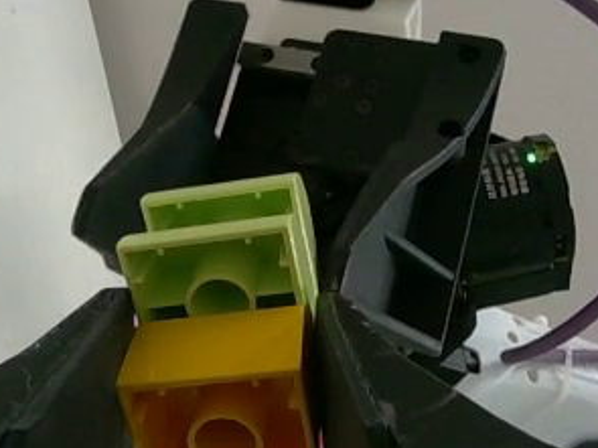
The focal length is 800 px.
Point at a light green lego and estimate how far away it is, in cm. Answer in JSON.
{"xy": [228, 248], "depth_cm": 14.5}
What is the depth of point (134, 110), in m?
0.803
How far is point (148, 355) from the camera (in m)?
0.135
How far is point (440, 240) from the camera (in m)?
0.246
